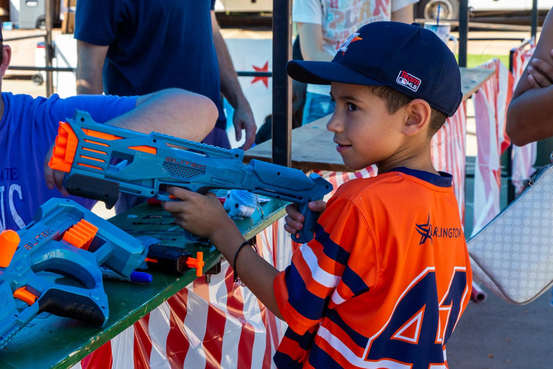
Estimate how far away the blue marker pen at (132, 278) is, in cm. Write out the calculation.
Edges: (101, 273), (152, 279)
Actual size parallel to the image plane ≈ 7.6 cm
Size in the image = √((152 - 101)² + (279 - 273)²) = 51 px
Focal length ≈ 1220 px
Distance = focal length × actual size / size in the image = 1220 × 7.6 / 51 = 181.8 cm
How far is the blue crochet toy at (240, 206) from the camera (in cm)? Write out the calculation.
Edges: (223, 204), (257, 204)
Actual size parallel to the image plane ≈ 5.9 cm
Size in the image = 257 - 223 = 34 px
Distance = focal length × actual size / size in the image = 1220 × 5.9 / 34 = 211.7 cm
